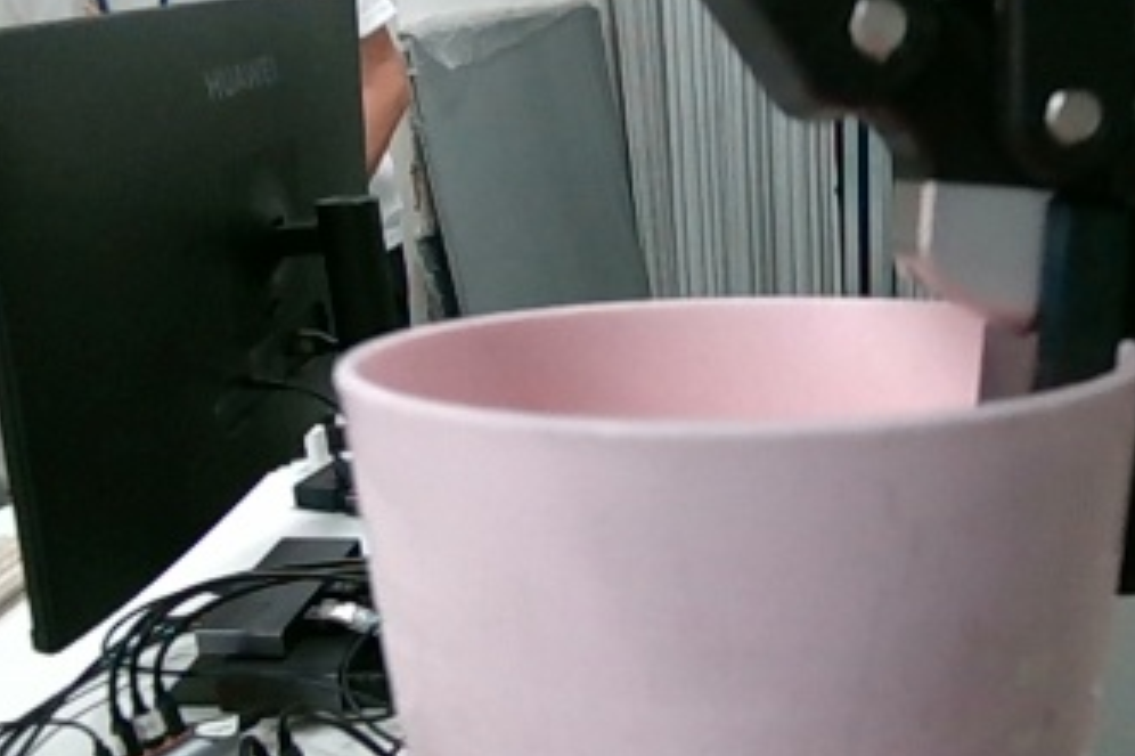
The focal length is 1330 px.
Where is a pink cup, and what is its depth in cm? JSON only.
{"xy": [746, 603], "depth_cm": 9.6}
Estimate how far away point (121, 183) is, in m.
0.725
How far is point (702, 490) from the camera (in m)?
0.093
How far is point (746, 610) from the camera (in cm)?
9.6
